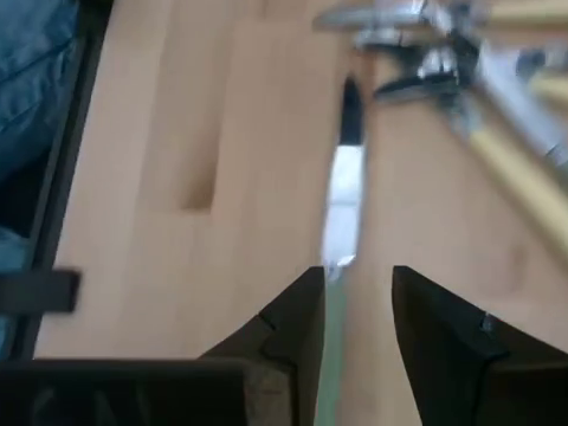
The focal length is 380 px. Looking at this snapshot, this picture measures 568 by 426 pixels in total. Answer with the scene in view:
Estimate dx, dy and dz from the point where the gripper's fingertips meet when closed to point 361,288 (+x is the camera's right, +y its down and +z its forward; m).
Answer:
(0.019, 0.019, 0.085)

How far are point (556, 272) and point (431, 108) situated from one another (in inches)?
4.29

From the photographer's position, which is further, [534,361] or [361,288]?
[361,288]

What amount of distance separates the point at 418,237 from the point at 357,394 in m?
0.083

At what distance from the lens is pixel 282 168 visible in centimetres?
21.9

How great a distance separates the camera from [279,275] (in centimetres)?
20.2

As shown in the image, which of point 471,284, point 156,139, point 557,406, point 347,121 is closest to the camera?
point 557,406

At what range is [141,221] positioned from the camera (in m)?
0.225

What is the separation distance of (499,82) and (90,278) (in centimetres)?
25.1

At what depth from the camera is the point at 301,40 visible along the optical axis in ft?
0.789

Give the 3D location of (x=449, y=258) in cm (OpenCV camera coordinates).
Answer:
(8.4, 2.3, 18.8)

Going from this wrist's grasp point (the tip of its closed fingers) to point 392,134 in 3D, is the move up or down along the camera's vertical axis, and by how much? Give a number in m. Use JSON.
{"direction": "up", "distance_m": 0.064}

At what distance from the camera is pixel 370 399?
0.582 ft

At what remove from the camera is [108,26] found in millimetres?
271

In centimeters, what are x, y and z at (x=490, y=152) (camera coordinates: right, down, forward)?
(11.0, -3.2, 19.3)

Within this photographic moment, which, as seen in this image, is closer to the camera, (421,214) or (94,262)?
(421,214)

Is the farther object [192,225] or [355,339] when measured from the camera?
[192,225]

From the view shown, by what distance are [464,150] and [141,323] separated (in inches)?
7.75

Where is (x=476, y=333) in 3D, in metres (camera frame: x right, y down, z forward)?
(0.033, 0.021, 0.063)

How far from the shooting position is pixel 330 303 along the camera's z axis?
0.193m

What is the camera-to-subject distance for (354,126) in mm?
217

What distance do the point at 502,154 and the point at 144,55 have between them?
228mm

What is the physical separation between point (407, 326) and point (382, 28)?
0.670 ft

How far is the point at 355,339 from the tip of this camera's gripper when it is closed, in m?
0.091

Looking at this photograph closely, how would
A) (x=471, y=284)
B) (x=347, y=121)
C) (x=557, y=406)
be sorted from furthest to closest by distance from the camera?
(x=347, y=121) > (x=471, y=284) > (x=557, y=406)

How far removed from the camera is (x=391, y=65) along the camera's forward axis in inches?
8.84

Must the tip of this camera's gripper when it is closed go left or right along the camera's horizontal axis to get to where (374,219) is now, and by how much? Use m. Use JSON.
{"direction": "right", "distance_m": 0.028}
